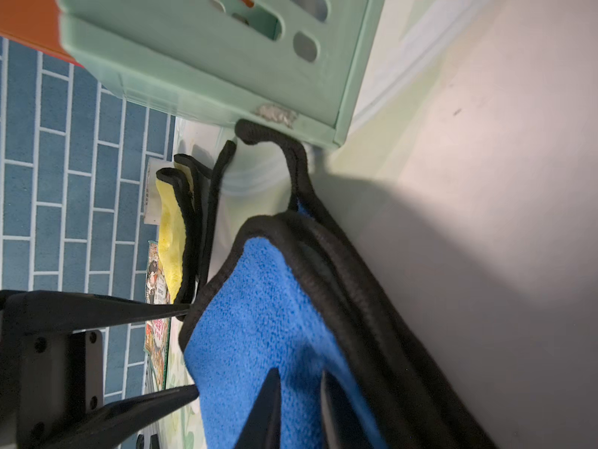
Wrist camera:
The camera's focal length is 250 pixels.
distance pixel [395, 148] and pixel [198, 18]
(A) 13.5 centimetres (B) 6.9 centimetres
(B)
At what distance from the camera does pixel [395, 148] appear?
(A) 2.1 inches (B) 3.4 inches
(B)
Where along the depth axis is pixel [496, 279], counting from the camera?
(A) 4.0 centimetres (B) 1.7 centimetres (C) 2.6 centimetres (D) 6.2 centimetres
(D)
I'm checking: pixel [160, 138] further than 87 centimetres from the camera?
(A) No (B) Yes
(A)
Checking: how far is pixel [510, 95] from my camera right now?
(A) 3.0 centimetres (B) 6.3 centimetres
(B)
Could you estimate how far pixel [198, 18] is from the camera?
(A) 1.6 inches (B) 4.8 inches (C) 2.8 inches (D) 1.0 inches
(C)
